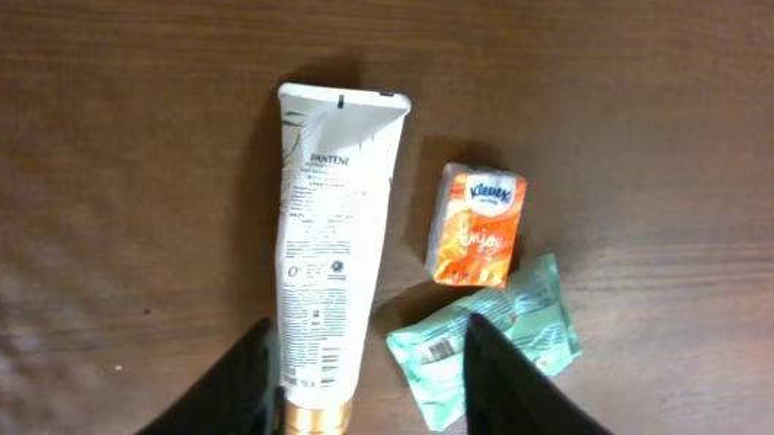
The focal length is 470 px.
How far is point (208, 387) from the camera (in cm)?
6.6
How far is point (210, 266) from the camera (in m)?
0.29
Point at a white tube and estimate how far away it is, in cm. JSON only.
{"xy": [342, 122], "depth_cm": 26.2}
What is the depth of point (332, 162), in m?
0.26
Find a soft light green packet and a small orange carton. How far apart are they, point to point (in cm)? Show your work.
Soft light green packet: at (524, 309), depth: about 31.1 cm
Small orange carton: at (482, 192), depth: about 29.2 cm
Difference across the image: about 8.4 cm
Depth difference = 31.1 - 29.2 = 1.9 cm
Distance = sqrt(difference across the image^2 + depth difference^2) = sqrt(8.4^2 + 1.9^2) = 8.6 cm
